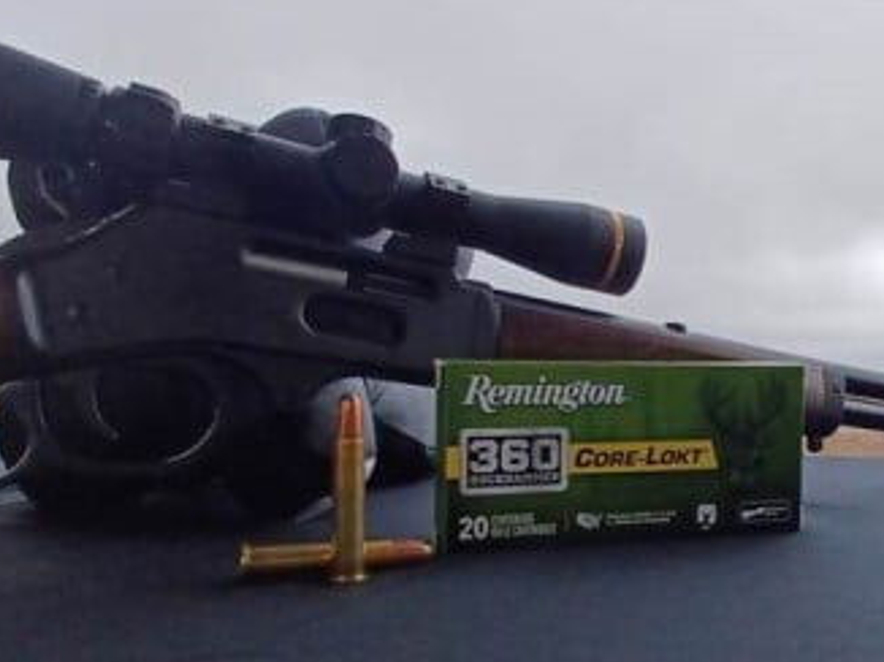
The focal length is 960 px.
Setting the brass cartridge case located at (348, 495) against the green ammunition box, the bigger one is the green ammunition box.
Measured across, the brass cartridge case located at (348, 495) comes to 1.1 cm.
